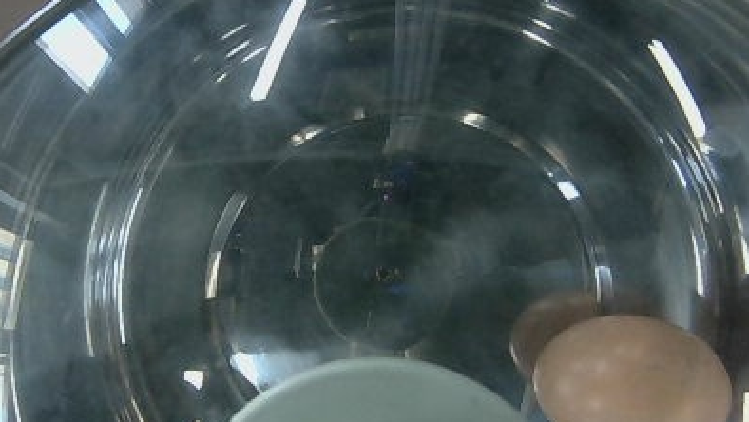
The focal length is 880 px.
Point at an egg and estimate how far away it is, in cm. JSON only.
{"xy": [632, 386], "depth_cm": 25.1}
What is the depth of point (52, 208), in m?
0.221
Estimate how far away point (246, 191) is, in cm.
27.1
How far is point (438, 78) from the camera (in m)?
0.254
